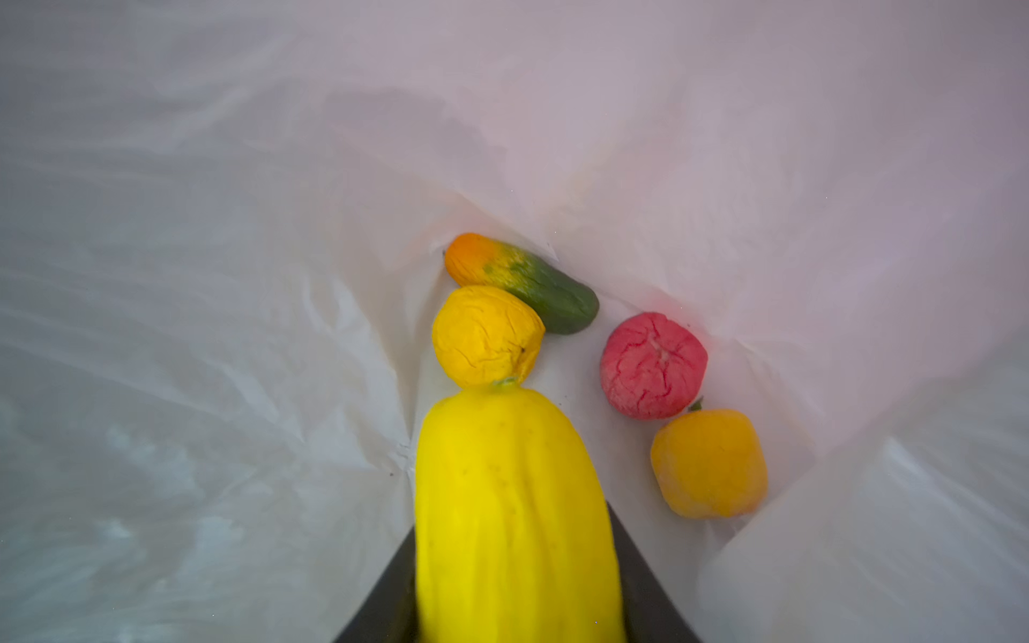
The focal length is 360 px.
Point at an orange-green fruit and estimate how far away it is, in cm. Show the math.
Location: (521, 282)
Edge pixels: (451, 245), (593, 320)
Size in the image = √((593 − 451)² + (320 − 245)²) = 161 px
Actual size ≈ 12.5 cm
Distance from the camera = focal length × actual size / size in the image = 360 × 12.5 / 161 = 28.0 cm
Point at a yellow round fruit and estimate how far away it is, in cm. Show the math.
Location: (486, 336)
Edge pixels: (433, 321), (536, 358)
Size in the image = √((536 − 433)² + (358 − 321)²) = 109 px
Actual size ≈ 7.4 cm
Distance from the camera = focal length × actual size / size in the image = 360 × 7.4 / 109 = 24.4 cm
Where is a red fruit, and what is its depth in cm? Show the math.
Location: (652, 365)
Edge pixels: (631, 417), (673, 320)
Size in the image = √((673 − 631)² + (417 − 320)²) = 106 px
Actual size ≈ 6.9 cm
Distance from the camera = focal length × actual size / size in the image = 360 × 6.9 / 106 = 23.4 cm
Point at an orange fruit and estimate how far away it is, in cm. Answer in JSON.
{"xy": [708, 462], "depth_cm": 21.0}
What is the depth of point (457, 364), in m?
0.230
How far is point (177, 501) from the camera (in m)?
0.208
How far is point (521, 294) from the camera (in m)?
0.265
